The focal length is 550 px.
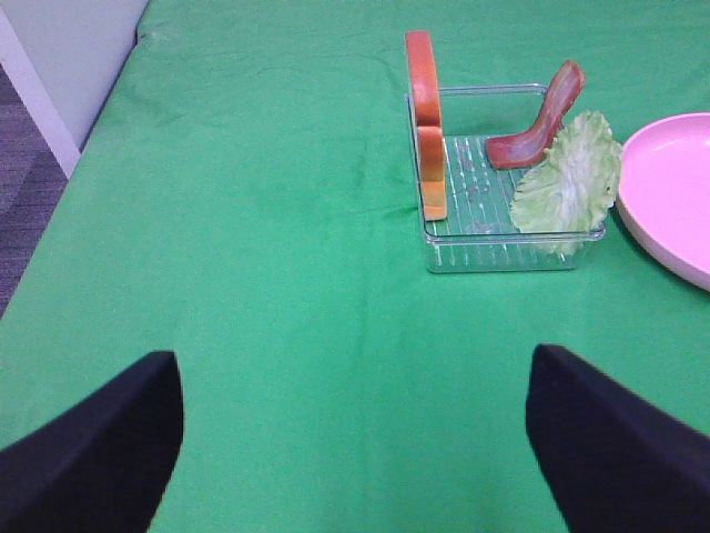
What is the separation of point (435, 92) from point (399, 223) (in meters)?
0.121

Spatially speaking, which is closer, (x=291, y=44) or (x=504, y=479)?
(x=504, y=479)

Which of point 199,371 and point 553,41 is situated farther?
point 553,41

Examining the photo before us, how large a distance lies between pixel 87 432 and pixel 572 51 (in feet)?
2.231

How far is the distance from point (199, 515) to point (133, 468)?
271mm

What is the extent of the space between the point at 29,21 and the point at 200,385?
36.9 centimetres

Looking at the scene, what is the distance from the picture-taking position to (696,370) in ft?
1.250

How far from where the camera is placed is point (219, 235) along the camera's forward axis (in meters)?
0.474

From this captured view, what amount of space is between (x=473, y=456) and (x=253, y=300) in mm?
196

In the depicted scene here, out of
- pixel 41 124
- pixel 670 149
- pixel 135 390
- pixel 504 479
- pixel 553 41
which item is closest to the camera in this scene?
pixel 135 390

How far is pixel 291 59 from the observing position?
0.651 meters

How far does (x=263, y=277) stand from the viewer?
0.444m

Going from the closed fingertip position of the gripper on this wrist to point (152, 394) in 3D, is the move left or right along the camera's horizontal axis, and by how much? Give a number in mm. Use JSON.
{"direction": "left", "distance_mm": 37}

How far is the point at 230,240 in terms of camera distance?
0.471 m

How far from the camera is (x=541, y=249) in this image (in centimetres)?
41.7

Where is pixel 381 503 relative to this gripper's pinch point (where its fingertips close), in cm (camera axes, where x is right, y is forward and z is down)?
(1.7, 21.1, 12.6)

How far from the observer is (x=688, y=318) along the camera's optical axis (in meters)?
0.408

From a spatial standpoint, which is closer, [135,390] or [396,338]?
[135,390]

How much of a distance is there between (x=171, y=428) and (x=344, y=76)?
0.561 metres

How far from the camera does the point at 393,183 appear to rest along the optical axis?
0.510 metres

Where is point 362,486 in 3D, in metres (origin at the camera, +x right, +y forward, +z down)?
(0.006, 0.338, 0.150)

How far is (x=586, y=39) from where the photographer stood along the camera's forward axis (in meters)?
0.659

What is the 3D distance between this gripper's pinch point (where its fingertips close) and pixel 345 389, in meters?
0.268

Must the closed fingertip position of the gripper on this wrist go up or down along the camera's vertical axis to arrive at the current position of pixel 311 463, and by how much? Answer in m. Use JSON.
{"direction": "down", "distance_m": 0.108}

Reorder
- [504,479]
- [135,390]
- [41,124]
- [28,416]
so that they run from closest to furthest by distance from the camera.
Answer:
[135,390]
[504,479]
[28,416]
[41,124]

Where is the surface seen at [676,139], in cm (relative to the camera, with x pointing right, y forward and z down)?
(29.9, 51.2, -9.5)

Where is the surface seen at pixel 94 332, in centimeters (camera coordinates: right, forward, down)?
(-19.4, 41.5, 6.8)
